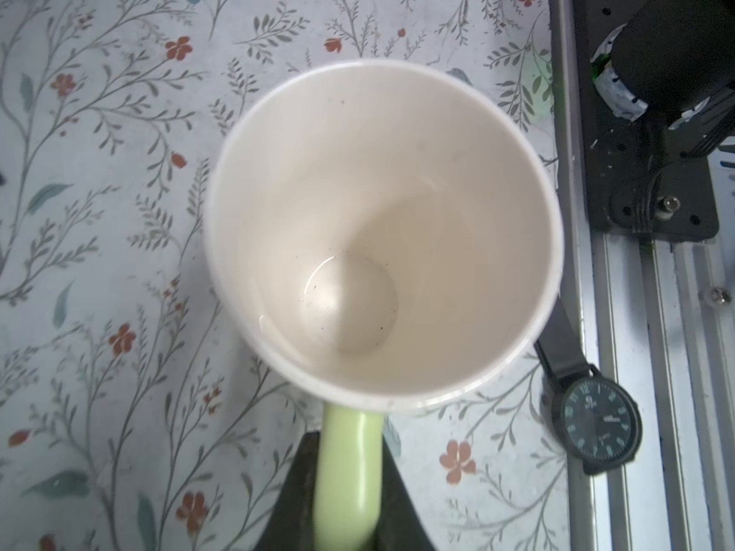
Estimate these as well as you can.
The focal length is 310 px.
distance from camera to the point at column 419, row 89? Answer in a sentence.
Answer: The camera sees the point at column 419, row 89 at a depth of 8.1 centimetres.
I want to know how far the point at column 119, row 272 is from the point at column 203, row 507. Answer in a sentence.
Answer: The point at column 119, row 272 and the point at column 203, row 507 sit about 12.1 centimetres from each other.
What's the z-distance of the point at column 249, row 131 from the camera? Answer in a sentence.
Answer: The z-distance from the camera to the point at column 249, row 131 is 7.1 centimetres.
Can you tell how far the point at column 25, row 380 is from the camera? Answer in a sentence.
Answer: The distance between the lens and the point at column 25, row 380 is 14.7 centimetres.
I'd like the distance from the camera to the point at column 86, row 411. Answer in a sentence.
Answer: From the lens, the point at column 86, row 411 is about 14.7 centimetres away.
